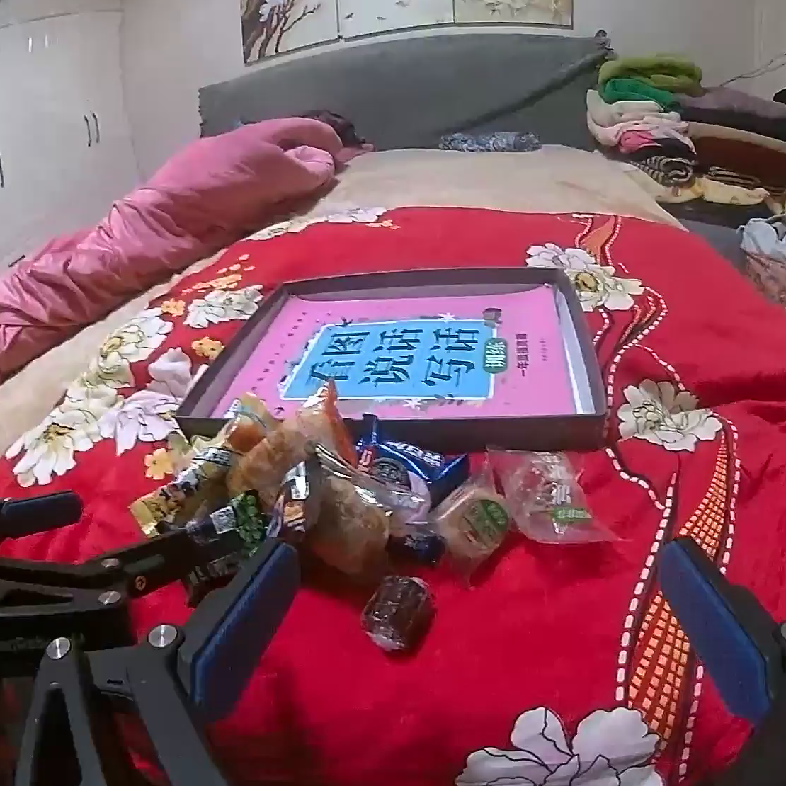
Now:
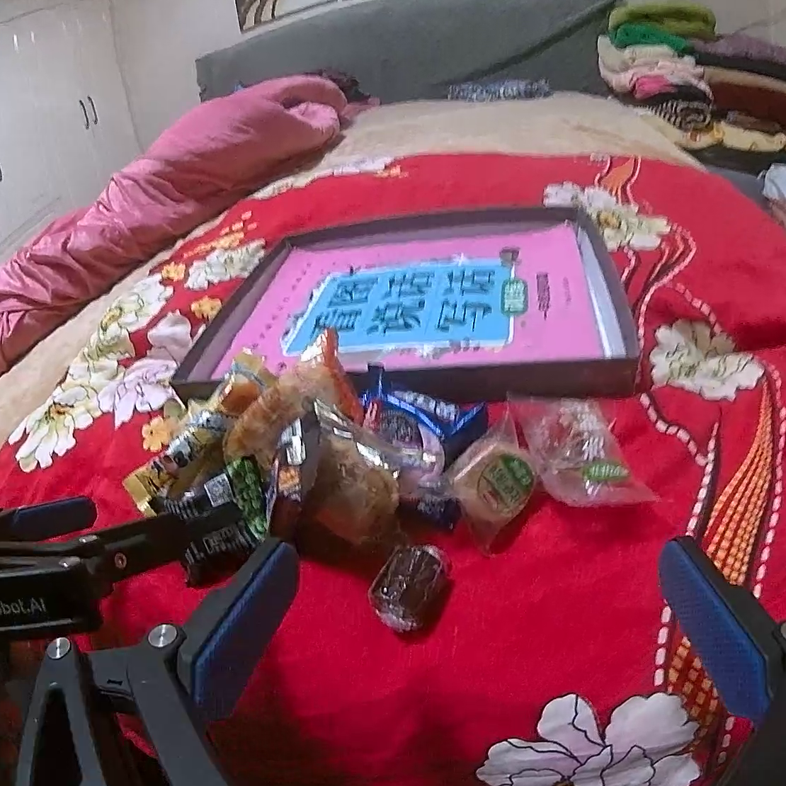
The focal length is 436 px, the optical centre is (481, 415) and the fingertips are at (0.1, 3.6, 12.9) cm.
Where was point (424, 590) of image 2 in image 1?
[410, 615]
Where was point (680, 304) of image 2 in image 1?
[648, 363]
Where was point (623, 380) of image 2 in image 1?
[592, 434]
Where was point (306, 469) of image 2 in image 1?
[309, 505]
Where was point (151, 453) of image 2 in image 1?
[156, 482]
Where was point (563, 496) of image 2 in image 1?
[534, 536]
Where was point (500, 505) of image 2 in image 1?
[479, 543]
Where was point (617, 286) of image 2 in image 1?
[589, 348]
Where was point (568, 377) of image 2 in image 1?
[543, 429]
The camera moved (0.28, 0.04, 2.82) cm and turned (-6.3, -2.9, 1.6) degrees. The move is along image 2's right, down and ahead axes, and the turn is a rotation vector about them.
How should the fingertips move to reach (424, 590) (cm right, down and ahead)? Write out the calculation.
Same point in image 1: (410, 615)
Lens distortion: too large to triangulate
Depth by eye ≈ 16.8 cm
Right of the camera ≈ -2.4 cm
Down from the camera ≈ 7.2 cm
From the fingertips = (right, down, depth) − fingertips = (-2.4, 7.2, 16.8) − (0.1, 3.6, 12.9) = (-2.5, 3.6, 3.9) cm
Between the fingers? no
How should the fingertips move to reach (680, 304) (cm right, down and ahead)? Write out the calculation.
Same point in image 1: (648, 363)
Lens distortion: too large to triangulate
Depth by eye ≈ 27.9 cm
Right of the camera ≈ 14.1 cm
Down from the camera ≈ -7.9 cm
From the fingertips = (right, down, depth) − fingertips = (14.1, -7.9, 27.9) − (0.1, 3.6, 12.9) = (14.0, -11.5, 15.0) cm
Between the fingers? no
